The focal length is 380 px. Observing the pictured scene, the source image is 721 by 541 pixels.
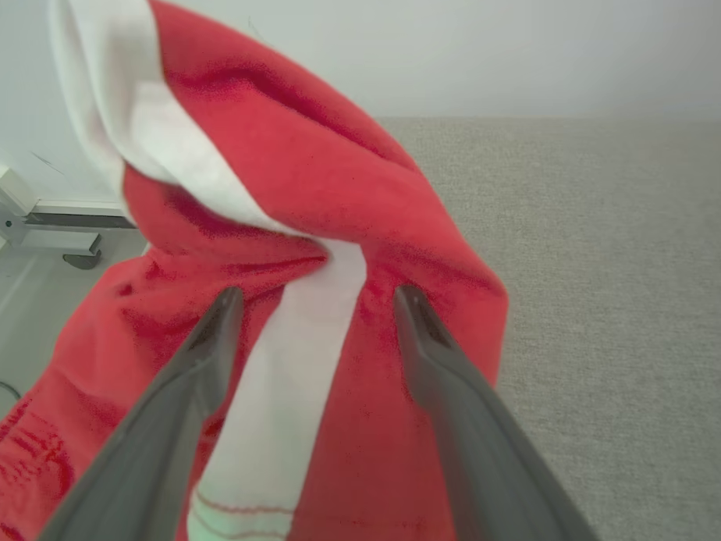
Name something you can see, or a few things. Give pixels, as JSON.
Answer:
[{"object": "red garment", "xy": [314, 169]}]

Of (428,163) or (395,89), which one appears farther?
(395,89)

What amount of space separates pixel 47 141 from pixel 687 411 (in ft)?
2.596

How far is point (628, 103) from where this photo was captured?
0.480 metres

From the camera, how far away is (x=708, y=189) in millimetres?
289

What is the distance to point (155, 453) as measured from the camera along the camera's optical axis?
5.9cm

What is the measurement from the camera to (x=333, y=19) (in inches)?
16.99

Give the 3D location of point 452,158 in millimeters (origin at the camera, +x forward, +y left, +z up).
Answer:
(327, -75, 93)

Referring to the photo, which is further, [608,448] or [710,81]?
[710,81]

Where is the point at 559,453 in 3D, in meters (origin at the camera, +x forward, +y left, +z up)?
(0.174, -0.089, -0.082)

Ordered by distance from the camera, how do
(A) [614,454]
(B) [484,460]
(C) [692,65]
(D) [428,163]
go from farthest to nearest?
(C) [692,65] → (D) [428,163] → (A) [614,454] → (B) [484,460]

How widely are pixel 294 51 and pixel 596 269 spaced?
407mm

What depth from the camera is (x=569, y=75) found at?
1.518ft

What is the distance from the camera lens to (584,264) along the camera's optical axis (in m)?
0.239

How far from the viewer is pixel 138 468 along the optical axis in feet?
0.184

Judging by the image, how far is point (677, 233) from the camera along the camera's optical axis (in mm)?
257

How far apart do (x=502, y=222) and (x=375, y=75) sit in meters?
0.304

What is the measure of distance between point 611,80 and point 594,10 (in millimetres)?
85
